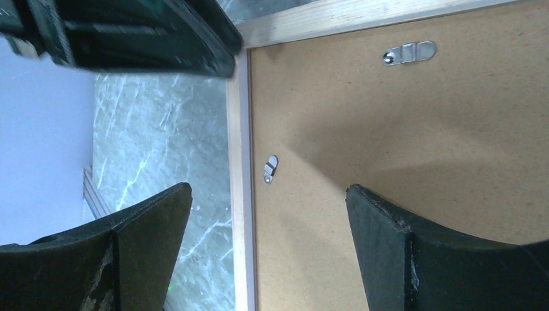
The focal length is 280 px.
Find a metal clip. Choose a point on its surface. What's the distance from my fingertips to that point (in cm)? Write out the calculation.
Where the fingertips would meet: pixel (268, 189), depth ≈ 14.9 cm
Metal clip: pixel (418, 51), depth ≈ 12.3 cm
Ahead = object depth − fingertip depth = 12.3 − 14.9 = -2.6 cm
Right of the fingertips ≈ 6.7 cm
Down from the fingertips ≈ -6.4 cm
Straight-line distance = √(ahead² + right² + down²) = √((-2.6)² + 6.7² + (-6.4)²) = 9.6 cm
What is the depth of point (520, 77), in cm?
10.2
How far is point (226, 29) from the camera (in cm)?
16.9
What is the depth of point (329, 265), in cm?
17.3
